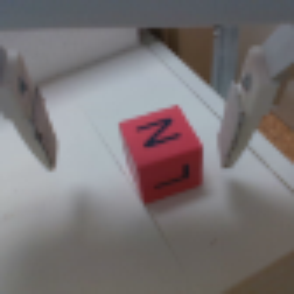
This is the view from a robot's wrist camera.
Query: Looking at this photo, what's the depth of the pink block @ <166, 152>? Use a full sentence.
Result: In this image, the depth of the pink block @ <166, 152> is roughly 0.178 m.
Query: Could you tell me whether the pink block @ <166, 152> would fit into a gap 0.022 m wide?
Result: No.
